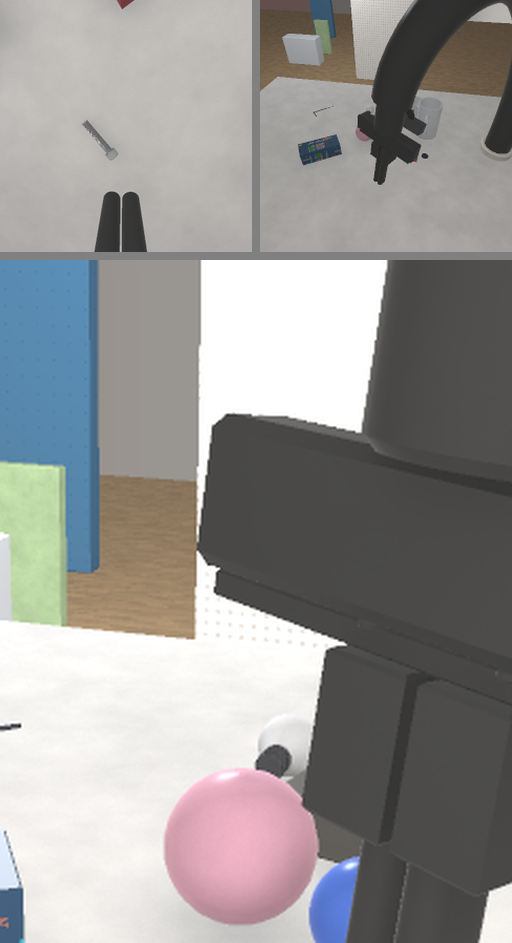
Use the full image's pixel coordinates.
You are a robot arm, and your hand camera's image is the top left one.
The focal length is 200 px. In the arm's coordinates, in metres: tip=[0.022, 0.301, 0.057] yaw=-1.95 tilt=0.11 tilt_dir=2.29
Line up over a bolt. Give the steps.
Bolt: pixel (101, 140)
Spot straight below the gripper: (123, 170)
Offset right in the picture ≈ -0.019 m
Offset up in the picture ≈ 0.030 m
Picture right, in the arm's axes = (cos(yaw), sin(yaw)) = (cos(-1.95), sin(-1.95)) = (-0.370, -0.929)
Picture up, in the arm's axes = (-sin(yaw), cos(yaw)) = (0.929, -0.370)
Move = offset right × picture right + offset up × picture up = -0.019 × (-0.370, -0.929) + 0.030 × (0.929, -0.370) = (0.035, 0.007) m
Target = tip + move = (0.022, 0.301) + (0.035, 0.007) = (0.057, 0.308) m
Length of the move = √(0.035² + 0.007²) = 0.036 m
Lined up before the move (within 0.02 m)? 0.036 ≥ 0.02, so no
